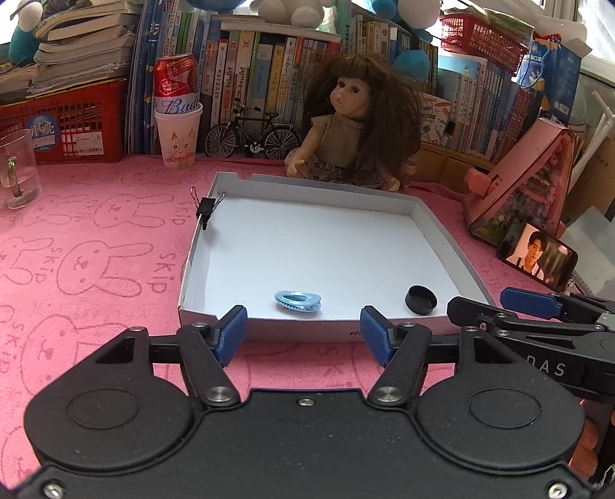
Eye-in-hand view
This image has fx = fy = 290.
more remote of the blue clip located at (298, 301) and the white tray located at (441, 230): white tray
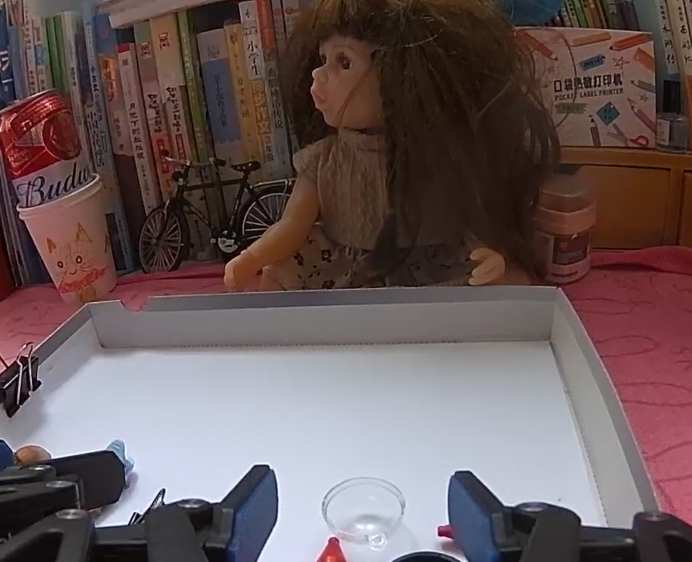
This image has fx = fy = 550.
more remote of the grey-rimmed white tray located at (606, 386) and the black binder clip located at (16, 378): black binder clip
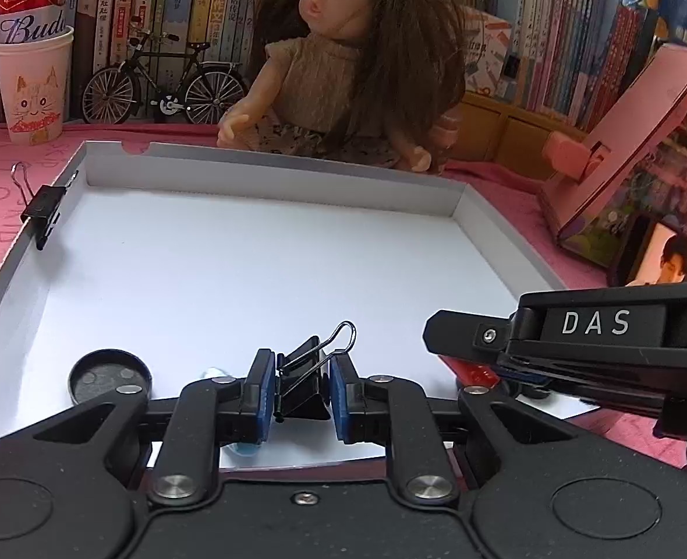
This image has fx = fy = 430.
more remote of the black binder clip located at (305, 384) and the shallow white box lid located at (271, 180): shallow white box lid
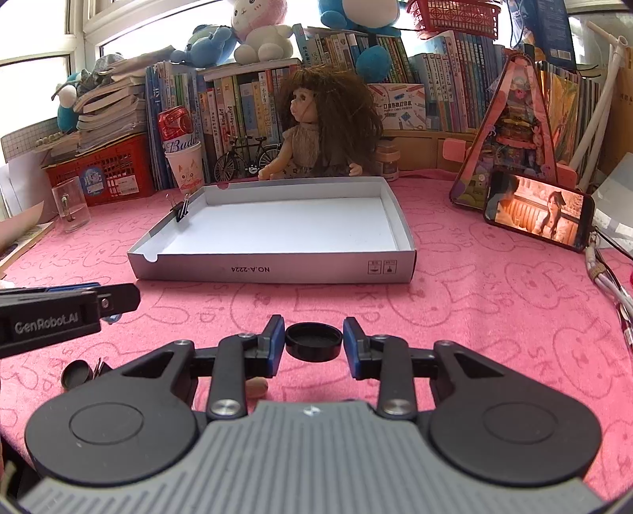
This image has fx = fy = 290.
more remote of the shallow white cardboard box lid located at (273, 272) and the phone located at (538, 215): phone
